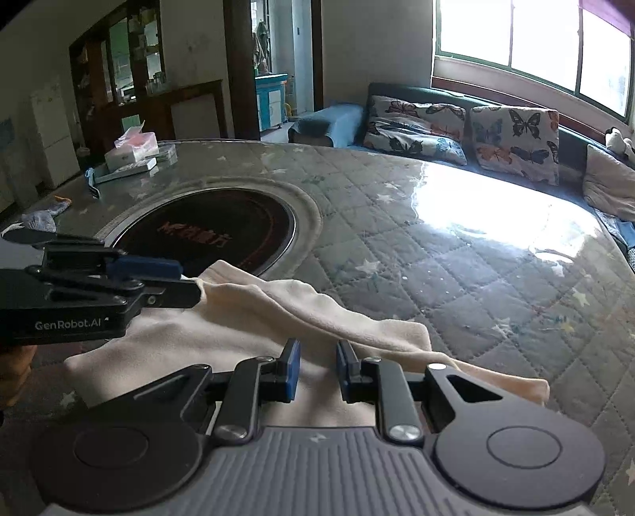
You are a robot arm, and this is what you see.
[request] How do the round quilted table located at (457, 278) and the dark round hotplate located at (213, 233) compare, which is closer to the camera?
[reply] round quilted table
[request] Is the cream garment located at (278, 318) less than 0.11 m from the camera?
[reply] no
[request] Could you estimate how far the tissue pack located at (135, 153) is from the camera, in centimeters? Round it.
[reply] 53
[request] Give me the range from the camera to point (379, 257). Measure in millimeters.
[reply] 276
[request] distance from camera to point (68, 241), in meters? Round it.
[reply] 0.16
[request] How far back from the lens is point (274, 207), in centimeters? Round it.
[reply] 36
